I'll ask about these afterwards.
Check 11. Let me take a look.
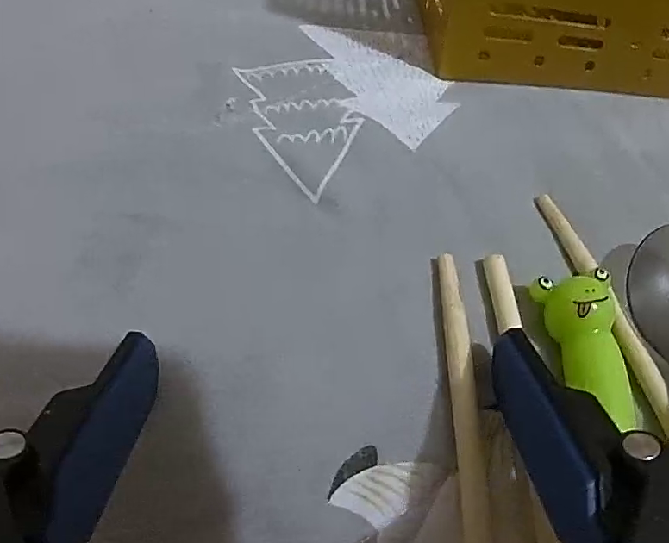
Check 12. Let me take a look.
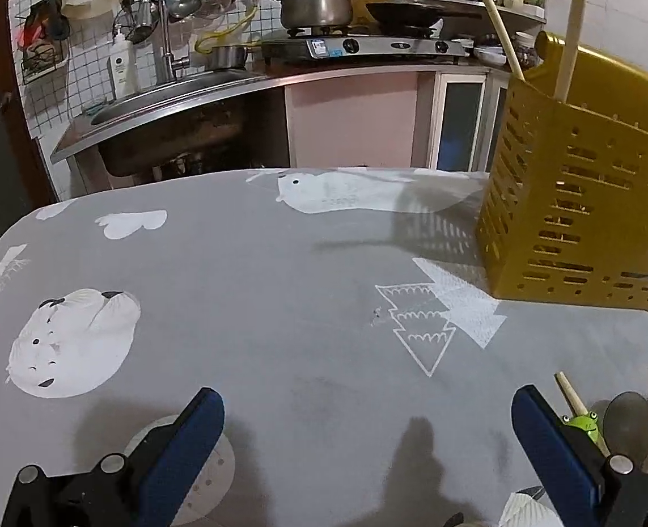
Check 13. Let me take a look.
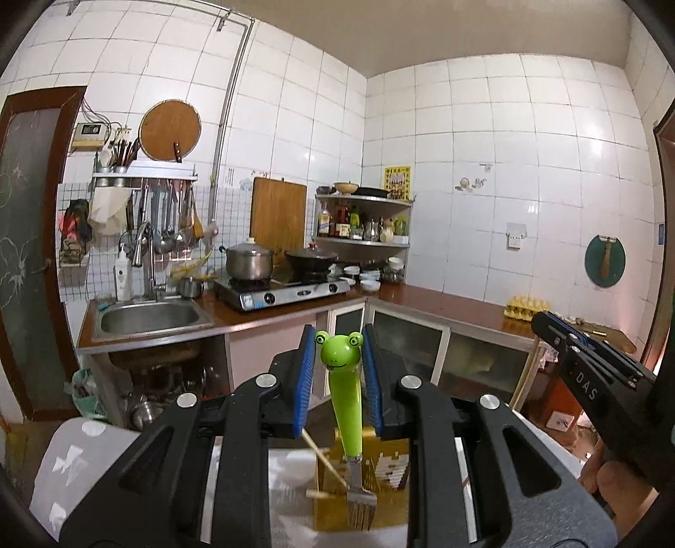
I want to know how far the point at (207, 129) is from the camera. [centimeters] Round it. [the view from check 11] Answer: It's about 17 centimeters away.
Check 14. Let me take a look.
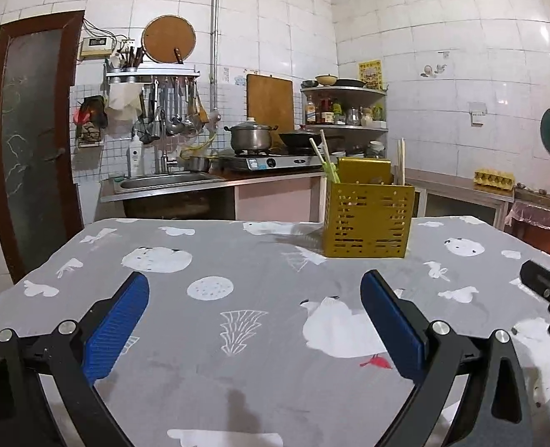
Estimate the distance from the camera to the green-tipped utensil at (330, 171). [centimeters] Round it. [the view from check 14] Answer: 40 centimeters, roughly.
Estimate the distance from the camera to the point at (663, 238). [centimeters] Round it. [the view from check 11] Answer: Roughly 14 centimeters from the viewpoint.
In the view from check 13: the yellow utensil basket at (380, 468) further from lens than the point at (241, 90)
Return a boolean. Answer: false
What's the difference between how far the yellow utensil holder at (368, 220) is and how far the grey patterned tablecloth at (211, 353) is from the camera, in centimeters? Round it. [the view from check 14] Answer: The yellow utensil holder at (368, 220) is 19 centimeters farther back.
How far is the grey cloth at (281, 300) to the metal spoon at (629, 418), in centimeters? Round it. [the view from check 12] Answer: Around 21 centimeters, point to point.
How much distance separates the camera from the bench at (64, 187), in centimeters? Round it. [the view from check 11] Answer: About 15 centimeters from the camera.
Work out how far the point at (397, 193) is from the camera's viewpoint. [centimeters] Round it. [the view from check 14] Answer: Estimated at 39 centimeters.
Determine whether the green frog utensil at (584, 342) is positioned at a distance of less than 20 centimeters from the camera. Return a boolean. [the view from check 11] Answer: true
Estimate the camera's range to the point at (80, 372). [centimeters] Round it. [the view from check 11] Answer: 12 centimeters, roughly.
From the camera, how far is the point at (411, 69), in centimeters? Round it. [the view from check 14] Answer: Around 162 centimeters.
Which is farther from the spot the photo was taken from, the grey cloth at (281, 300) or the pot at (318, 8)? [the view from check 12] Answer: It would be the pot.
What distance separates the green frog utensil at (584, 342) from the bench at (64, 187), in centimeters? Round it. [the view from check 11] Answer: About 15 centimeters, straight-line.
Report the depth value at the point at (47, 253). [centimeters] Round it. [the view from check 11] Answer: That's 14 centimeters.
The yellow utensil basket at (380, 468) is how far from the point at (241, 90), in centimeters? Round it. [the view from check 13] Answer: Around 187 centimeters, point to point.
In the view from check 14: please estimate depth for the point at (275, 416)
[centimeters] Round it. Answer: I'd estimate 16 centimeters.
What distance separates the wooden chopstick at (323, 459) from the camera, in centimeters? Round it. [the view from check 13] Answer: Close to 27 centimeters.
